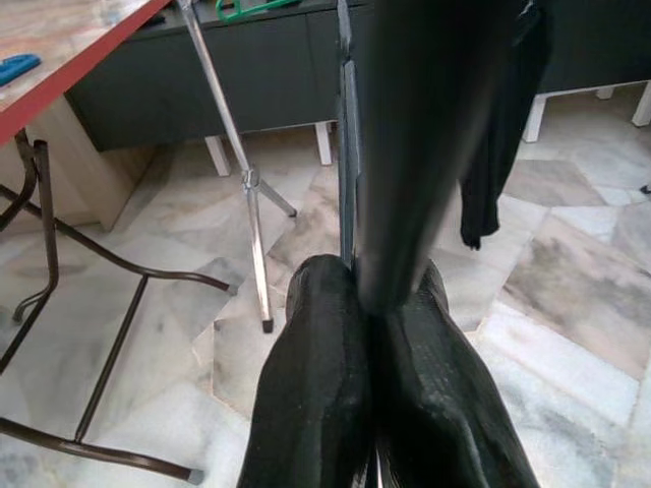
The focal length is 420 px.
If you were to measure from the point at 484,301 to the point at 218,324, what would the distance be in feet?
2.191

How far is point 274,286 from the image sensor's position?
113.9 cm

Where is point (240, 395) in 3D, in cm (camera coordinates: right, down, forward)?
(-18.8, 33.6, 90.4)

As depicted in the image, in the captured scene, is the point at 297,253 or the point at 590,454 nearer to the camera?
the point at 590,454

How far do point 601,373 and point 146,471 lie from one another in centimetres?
93.0

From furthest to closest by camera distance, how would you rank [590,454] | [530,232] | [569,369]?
1. [530,232]
2. [569,369]
3. [590,454]

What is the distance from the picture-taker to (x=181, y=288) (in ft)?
3.904

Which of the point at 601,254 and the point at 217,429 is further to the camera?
the point at 601,254

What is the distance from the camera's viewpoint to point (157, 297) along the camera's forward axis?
117.6 cm

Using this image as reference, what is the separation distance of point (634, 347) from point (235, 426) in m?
0.849

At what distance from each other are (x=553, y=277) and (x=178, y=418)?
3.082ft

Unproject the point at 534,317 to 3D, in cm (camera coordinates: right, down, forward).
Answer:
(47.8, 17.3, 94.4)

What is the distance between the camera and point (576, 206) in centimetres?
119.9

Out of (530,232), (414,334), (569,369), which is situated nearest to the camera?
(414,334)

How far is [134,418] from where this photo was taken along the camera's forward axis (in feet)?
2.949

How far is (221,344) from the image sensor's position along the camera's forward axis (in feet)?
3.337

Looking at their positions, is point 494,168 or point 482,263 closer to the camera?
point 494,168

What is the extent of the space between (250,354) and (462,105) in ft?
3.248

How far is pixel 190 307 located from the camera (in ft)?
3.693

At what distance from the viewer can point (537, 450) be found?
74.8 centimetres

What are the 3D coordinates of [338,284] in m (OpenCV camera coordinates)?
(0.002, 0.008, 0.075)

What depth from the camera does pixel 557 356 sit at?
0.869 meters

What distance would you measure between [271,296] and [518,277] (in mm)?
639
